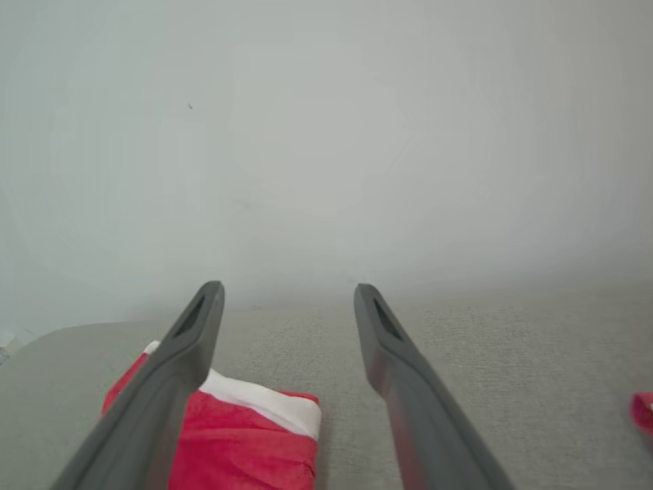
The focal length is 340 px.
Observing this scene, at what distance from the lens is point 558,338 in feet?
0.852

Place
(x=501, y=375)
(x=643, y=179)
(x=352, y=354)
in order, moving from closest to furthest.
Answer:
1. (x=501, y=375)
2. (x=352, y=354)
3. (x=643, y=179)

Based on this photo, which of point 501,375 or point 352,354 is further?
point 352,354

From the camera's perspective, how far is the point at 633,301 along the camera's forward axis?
26.8 cm

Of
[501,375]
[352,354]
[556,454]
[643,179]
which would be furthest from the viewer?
[643,179]

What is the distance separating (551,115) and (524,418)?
0.341m

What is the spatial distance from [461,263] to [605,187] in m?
0.186

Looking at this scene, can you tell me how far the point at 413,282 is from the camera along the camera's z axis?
21.89 inches

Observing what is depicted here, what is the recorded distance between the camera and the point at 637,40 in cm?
35.7

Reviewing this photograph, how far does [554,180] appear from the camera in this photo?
0.438 meters

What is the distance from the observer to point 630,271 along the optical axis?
470mm

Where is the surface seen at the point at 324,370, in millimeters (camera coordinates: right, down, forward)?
(-3, 118, 313)

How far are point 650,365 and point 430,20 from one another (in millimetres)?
375

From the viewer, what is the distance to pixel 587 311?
27.4 centimetres

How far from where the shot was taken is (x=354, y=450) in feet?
0.763

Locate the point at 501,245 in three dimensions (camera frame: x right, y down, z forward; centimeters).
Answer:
(24.2, 0.1, 49.6)

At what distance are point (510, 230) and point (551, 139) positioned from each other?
12.1 cm

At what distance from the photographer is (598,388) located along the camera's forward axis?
217 millimetres

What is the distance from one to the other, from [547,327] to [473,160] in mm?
247

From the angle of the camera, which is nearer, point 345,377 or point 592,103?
point 345,377

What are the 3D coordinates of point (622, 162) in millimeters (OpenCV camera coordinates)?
(333, -93, 411)

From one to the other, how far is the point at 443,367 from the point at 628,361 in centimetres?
11.4

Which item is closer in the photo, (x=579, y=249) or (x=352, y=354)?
(x=352, y=354)
